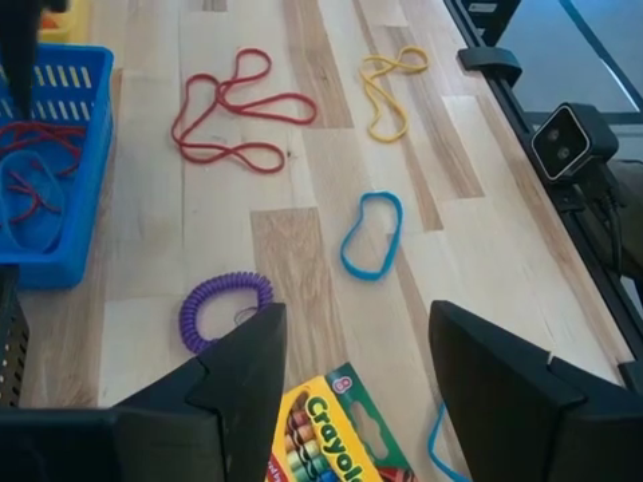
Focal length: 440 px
1. Which direction and how far sideways to align the fingertips with the purple coil at (231, 281)? Answer in centimetres. No need to be exact.
7 cm to the left
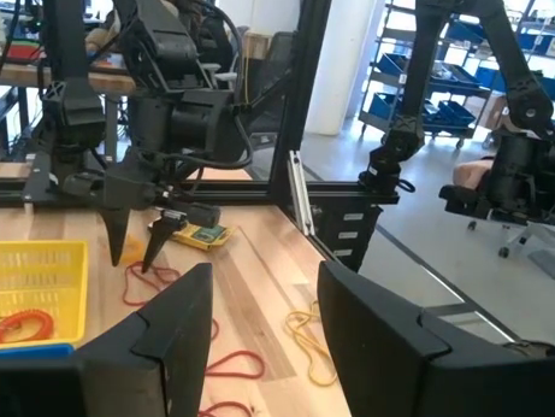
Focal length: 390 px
2. Which direction and how far sideways to align the fingertips with the yellow basket at (13, 277)? Answer in centimetres. No need to be exact.
25 cm to the left
